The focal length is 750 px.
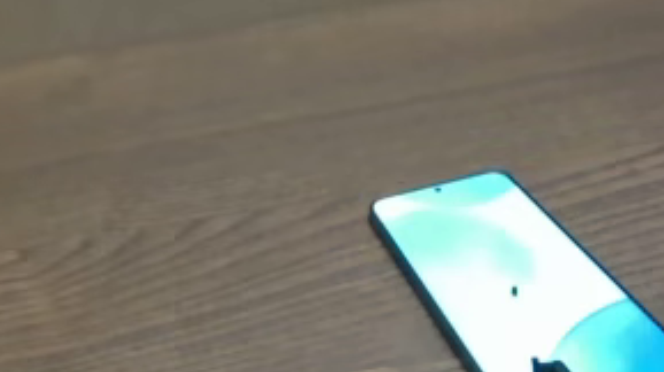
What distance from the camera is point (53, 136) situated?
484 millimetres

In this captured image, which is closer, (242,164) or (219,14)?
(242,164)

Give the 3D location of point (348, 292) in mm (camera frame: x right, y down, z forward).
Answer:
(6, 49, 353)

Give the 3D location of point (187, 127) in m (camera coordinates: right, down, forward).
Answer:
(-0.095, -0.038, 0.483)

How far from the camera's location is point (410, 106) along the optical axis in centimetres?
48.9

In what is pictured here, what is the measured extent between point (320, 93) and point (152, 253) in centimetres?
18.3

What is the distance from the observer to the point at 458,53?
0.545 meters

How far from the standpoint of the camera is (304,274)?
36.4 centimetres

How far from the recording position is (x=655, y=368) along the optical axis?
1.000 feet

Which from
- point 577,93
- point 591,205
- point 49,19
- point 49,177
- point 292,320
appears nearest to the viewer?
point 292,320

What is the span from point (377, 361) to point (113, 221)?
16.9 cm

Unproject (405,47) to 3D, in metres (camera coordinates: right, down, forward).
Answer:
(0.051, -0.101, 0.562)

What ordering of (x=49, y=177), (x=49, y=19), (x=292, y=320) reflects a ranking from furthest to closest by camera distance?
(x=49, y=19), (x=49, y=177), (x=292, y=320)

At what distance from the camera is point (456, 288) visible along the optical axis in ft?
1.120

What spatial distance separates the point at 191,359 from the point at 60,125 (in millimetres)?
245

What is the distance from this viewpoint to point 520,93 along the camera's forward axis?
0.494 metres

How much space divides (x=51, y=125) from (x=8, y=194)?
0.269ft

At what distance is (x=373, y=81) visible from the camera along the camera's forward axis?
521 mm

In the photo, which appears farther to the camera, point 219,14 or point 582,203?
point 219,14

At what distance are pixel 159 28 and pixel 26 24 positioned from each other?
10.9 cm

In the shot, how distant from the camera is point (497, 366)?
0.307 metres

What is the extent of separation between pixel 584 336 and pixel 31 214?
28.8cm

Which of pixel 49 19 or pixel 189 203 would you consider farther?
pixel 49 19
